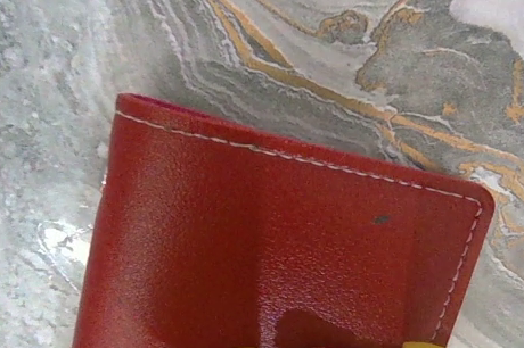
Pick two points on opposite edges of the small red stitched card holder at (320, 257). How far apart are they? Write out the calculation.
Actual span: about 7.0 cm
Edge pixels: (90, 254), (422, 341)
Span in pixels = sqrt((422 - 90)^2 + (341 - 254)^2) = 343 px
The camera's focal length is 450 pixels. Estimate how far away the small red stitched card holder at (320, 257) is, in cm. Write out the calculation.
Depth = focal length * actual span / span in pixels = 450 * 7.0 / 343 = 9.2 cm
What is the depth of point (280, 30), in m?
0.090
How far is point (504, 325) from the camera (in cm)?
10.8
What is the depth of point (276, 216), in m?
0.086
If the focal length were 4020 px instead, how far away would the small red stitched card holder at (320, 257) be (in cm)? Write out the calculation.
Depth = focal length * actual span / span in pixels = 4020 * 7.0 / 343 = 82.0 cm
